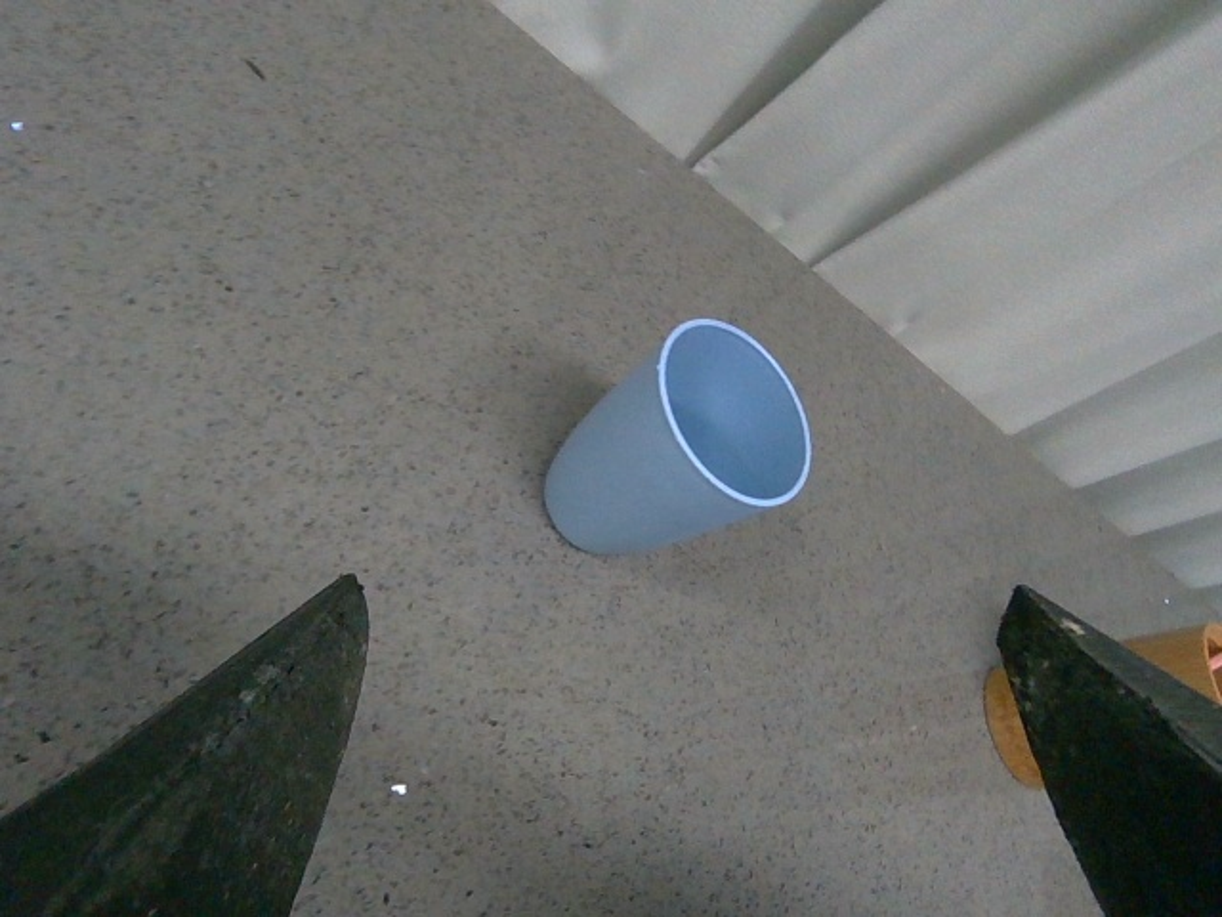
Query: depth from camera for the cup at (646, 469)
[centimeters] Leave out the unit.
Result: 28.1
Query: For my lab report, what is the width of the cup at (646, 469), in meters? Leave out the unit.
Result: 0.070
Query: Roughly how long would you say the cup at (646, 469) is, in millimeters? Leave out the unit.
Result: 113
